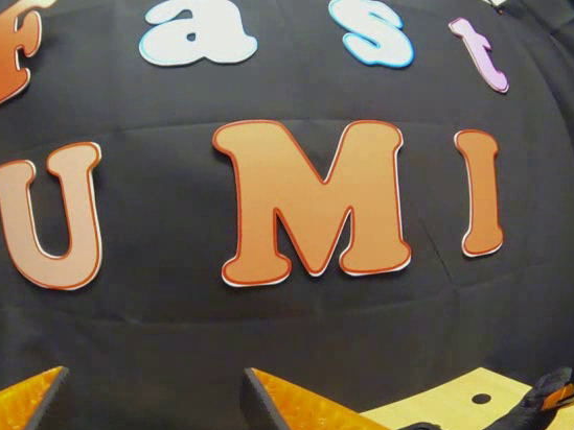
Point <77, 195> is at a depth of 17 in.
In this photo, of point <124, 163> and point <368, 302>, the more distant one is point <368, 302>.
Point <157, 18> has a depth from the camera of 19 in.
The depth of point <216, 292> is 21 in.
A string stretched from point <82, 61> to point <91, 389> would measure 27 in.
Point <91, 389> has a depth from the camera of 17 in.
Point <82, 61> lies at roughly 17 in from the camera.
